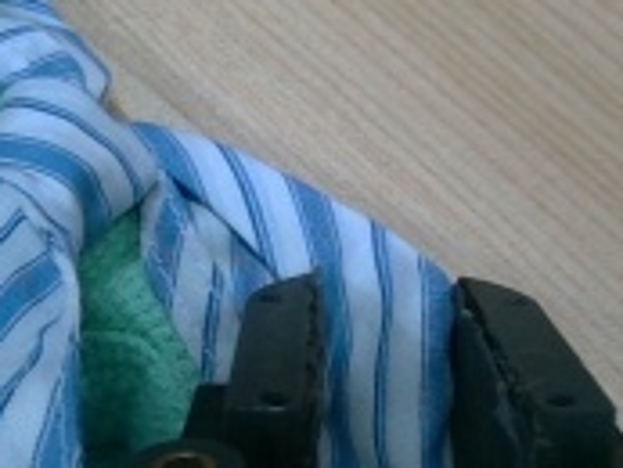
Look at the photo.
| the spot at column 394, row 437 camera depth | 3in |
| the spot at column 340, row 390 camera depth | 3in |
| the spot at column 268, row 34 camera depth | 5in |
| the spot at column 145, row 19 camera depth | 5in |
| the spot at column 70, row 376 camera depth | 3in |
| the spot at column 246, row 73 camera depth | 5in |
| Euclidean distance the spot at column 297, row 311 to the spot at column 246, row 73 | 2in |
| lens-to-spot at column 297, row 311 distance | 3in |
